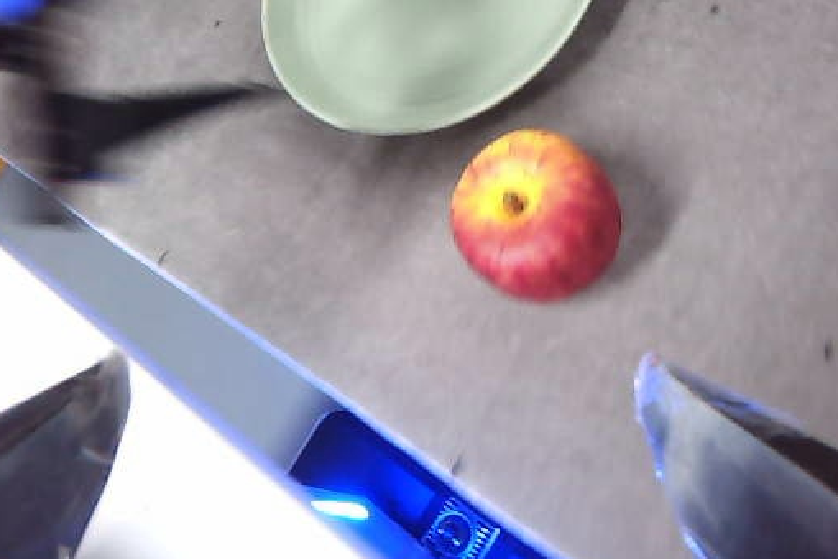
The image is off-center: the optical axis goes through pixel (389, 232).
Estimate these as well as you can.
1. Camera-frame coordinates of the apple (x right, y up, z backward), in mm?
(59, 9, -299)
